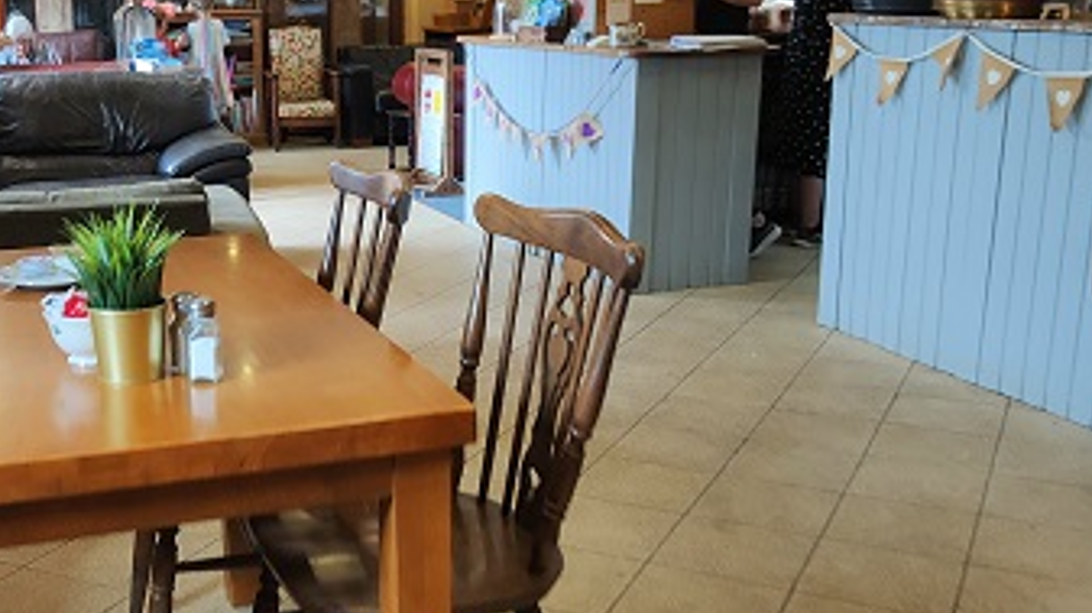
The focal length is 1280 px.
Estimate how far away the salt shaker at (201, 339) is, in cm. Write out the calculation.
Endpoints: (204, 296), (204, 383)
Physical span ≈ 10.7 cm
Span in the image = 383 - 296 = 87 px
Distance from the camera = focal length × physical span / span in the image = 1280 × 10.7 / 87 = 157.4 cm
